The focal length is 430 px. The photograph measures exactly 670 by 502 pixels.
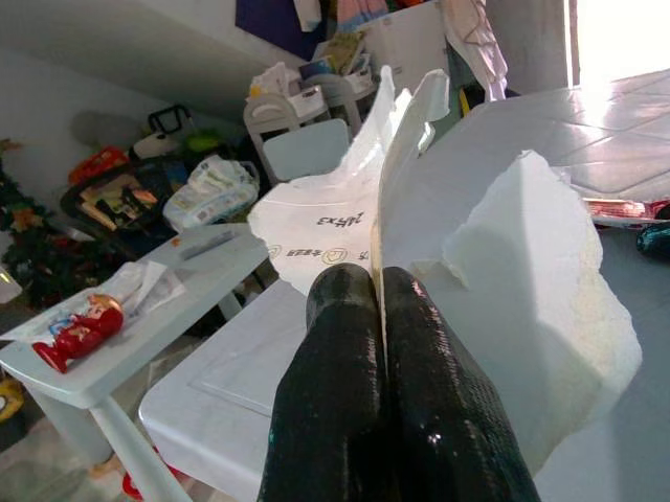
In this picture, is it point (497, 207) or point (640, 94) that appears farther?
point (640, 94)

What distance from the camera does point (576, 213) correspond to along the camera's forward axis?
0.352ft

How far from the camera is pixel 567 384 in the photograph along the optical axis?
0.273ft

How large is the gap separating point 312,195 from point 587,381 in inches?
4.61

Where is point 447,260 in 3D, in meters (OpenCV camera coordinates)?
(0.031, 0.003, 0.119)

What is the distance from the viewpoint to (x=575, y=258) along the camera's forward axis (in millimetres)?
100

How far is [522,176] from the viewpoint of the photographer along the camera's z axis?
0.385 ft

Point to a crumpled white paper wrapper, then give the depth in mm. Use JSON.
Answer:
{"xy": [503, 272], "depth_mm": 106}

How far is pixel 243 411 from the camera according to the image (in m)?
0.24

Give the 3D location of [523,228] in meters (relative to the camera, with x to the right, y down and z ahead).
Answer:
(0.048, -0.005, 0.110)

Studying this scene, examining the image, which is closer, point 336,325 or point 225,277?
point 336,325

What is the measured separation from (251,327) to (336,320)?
26.4cm

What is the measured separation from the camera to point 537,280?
0.327ft

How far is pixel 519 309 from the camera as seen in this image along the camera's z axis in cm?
9.8

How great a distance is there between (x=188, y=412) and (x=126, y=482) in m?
1.14

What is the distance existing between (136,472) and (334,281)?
43.77 inches

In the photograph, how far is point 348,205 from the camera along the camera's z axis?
6.11 inches

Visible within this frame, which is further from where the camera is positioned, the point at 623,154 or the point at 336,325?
the point at 623,154
